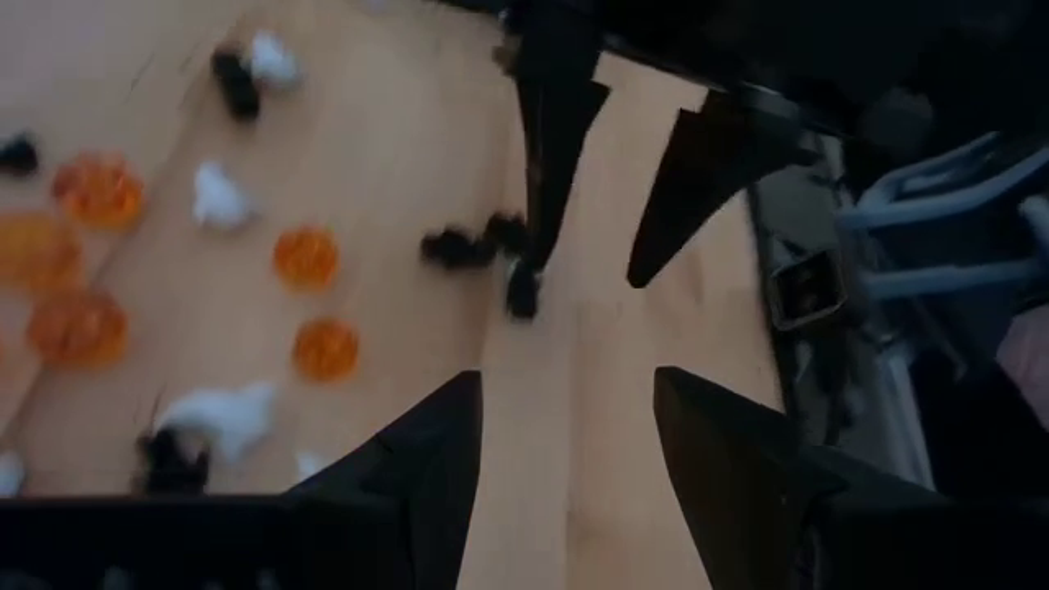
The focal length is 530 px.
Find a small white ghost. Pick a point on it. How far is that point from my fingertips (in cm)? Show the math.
Where the fingertips would meet: at (577, 393), depth ≈ 11.0 cm
Small white ghost: at (227, 415), depth ≈ 16.6 cm
Ahead = object depth − fingertip depth = 16.6 − 11.0 = 5.6 cm
Right of the fingertips ≈ -10.5 cm
Down from the fingertips ≈ 1.7 cm
Distance = √(ahead² + right² + down²) = √(5.6² + (-10.5)² + 1.7²) = 12.0 cm
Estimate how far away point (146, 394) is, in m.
0.165
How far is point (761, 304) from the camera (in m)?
0.351
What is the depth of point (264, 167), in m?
0.216
